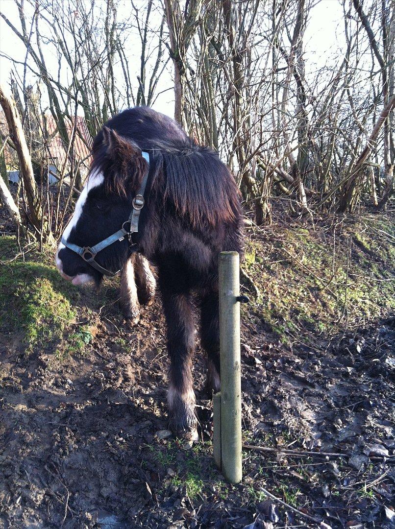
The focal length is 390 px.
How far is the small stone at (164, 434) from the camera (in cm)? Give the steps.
Endpoints: (154, 435), (172, 434)
True size ≈ 12.8 cm
Apparent size = √((172 − 154)² + (435 − 434)²) = 18 px
Depth = focal length × true size / apparent size = 390 × 12.8 / 18 = 277.3 cm
